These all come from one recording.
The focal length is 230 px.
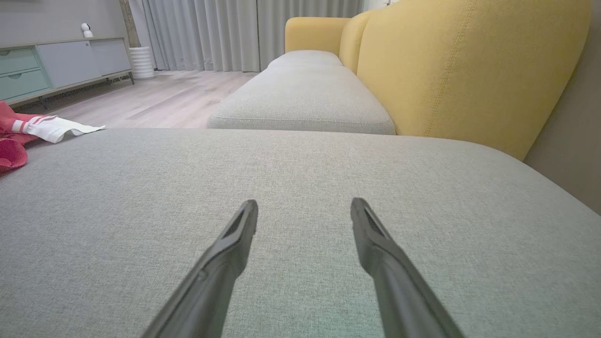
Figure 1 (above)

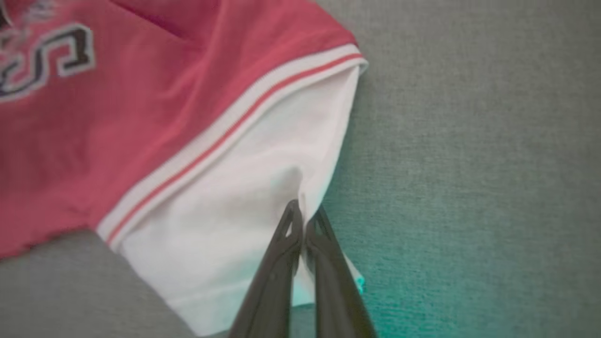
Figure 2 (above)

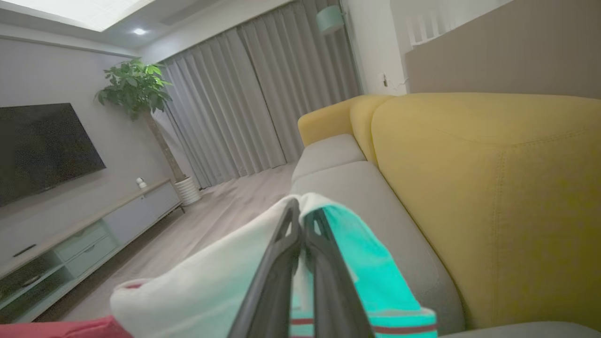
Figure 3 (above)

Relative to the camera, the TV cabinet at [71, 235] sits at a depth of 1.775 metres.
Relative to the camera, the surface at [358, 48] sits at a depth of 2.790 metres.
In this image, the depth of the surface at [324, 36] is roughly 3.216 metres.
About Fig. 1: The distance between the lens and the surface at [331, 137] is 0.419 metres.
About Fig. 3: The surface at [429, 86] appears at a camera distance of 1.183 metres.
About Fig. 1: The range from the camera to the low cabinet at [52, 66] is 1.760 metres.
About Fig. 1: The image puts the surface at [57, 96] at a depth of 2.192 metres.
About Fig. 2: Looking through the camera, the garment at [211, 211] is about 0.111 metres away.
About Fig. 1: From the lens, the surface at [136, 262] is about 0.186 metres away.
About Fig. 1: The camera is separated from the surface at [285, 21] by 3.232 metres.
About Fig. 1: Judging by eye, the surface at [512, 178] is 0.321 metres from the camera.
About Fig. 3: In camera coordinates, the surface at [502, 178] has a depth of 0.371 metres.
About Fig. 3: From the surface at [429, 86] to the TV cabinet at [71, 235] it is 2.723 metres.
